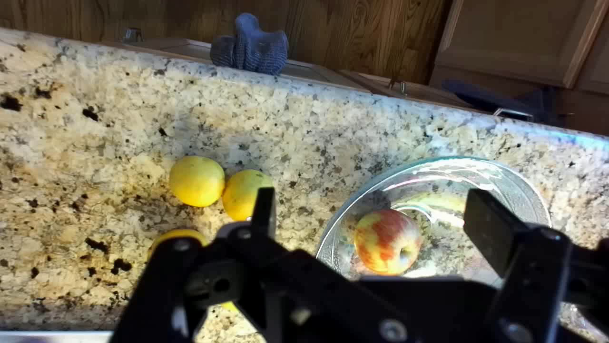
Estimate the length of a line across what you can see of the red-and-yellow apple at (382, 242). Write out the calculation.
Actual size ≈ 8.2 cm
Edges: (354, 242), (420, 242)
Size in pixels = 420 − 354 = 66 px
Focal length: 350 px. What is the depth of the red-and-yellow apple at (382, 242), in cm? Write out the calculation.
Depth = focal length × actual size / size in pixels = 350 × 8.2 / 66 = 43.5 cm
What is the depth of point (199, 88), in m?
0.405
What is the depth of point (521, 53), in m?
1.280
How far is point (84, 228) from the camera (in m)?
0.458
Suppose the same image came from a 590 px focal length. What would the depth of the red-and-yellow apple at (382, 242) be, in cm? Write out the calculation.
Depth = focal length × actual size / size in pixels = 590 × 8.2 / 66 = 73.3 cm
